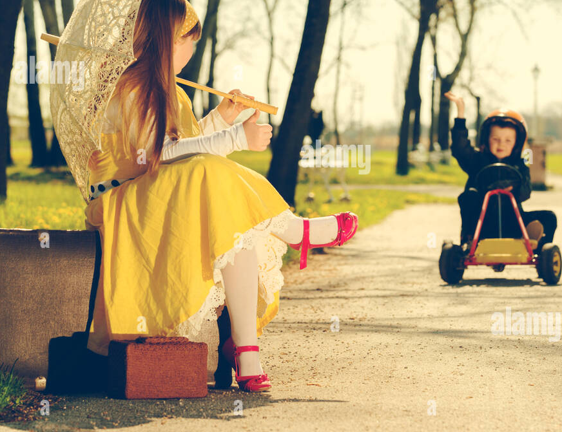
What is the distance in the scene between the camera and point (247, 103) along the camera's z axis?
454cm

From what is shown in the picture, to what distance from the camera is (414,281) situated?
27.0 feet

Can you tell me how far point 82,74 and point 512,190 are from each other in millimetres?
4847

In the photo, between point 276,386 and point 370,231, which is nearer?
point 276,386

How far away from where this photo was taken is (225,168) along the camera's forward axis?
4.20 m

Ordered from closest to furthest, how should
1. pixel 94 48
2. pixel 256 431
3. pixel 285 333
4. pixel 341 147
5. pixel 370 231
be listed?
pixel 256 431 → pixel 94 48 → pixel 285 333 → pixel 370 231 → pixel 341 147

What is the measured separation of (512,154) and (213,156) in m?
4.81

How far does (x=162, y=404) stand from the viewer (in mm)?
4114

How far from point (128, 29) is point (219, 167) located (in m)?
0.76

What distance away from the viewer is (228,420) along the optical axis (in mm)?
3840

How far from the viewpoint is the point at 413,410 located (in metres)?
4.00

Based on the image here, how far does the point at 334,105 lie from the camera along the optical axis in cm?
2498

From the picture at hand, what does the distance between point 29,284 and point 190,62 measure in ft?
48.6

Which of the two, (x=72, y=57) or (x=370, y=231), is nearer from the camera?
(x=72, y=57)

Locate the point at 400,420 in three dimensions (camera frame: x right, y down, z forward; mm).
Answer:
(470, 805, 3813)

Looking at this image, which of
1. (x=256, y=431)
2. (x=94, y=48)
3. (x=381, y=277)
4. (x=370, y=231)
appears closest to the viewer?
(x=256, y=431)

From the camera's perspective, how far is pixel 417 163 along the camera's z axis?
37.4m

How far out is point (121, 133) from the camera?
4.37 m

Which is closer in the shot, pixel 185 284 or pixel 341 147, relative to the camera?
pixel 185 284

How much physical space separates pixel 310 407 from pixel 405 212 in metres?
12.5

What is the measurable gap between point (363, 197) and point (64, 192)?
614cm

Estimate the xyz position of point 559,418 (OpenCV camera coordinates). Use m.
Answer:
(1.11, 0.81, 3.82)

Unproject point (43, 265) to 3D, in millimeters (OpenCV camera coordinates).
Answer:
(-1035, 216, 4308)
